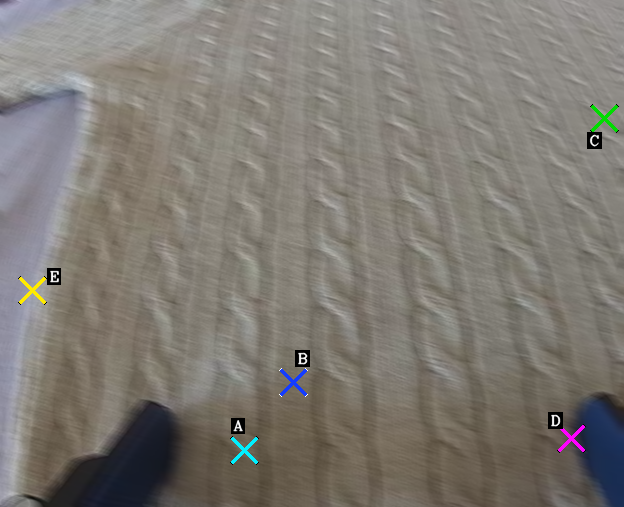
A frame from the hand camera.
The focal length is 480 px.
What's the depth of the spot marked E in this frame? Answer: About 15.2 cm
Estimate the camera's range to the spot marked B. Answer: About 11.7 cm
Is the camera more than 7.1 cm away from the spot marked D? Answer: Yes
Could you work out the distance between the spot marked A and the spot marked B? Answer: About 2.1 cm
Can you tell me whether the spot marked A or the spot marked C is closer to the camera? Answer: The spot marked A
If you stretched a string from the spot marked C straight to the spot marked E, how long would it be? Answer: About 22.5 cm
